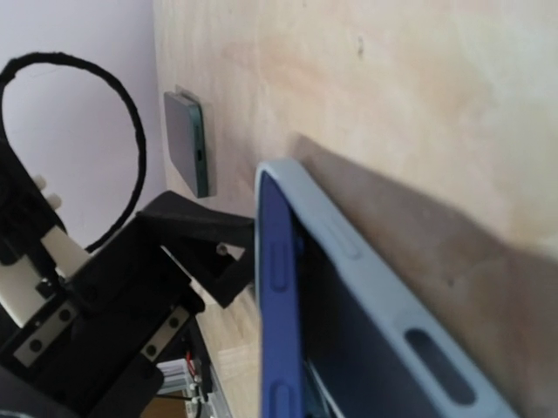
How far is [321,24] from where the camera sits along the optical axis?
11.9 centimetres

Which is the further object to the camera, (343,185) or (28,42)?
(28,42)

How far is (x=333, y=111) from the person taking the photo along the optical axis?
0.395 ft

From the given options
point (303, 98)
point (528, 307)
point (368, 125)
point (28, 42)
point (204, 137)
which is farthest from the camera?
point (28, 42)

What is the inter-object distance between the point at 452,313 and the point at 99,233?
690mm

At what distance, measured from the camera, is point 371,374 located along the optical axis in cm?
8.5

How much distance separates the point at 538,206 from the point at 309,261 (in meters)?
0.062

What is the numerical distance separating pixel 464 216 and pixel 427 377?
0.097 ft

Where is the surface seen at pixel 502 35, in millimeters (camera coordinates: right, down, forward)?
(36, -27, 62)

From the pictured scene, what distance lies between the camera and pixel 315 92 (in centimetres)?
13.0

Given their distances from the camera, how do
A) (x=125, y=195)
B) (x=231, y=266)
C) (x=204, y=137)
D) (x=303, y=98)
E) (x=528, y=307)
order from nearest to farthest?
1. (x=528, y=307)
2. (x=303, y=98)
3. (x=231, y=266)
4. (x=204, y=137)
5. (x=125, y=195)

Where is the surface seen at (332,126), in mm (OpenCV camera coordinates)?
(16, -23, 122)

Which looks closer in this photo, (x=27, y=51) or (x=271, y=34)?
(x=271, y=34)

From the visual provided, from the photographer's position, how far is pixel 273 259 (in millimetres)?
101

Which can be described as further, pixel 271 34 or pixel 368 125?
pixel 271 34

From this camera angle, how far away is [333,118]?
12.1 cm

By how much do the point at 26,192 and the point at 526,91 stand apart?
0.189m

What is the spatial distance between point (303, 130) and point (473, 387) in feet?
0.314

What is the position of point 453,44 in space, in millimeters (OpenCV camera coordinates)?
(32, -29, 73)

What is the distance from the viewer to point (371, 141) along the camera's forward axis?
0.343 ft

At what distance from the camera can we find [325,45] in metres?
0.119

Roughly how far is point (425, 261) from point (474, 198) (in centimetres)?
2.1

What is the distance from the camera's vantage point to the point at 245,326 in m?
0.270
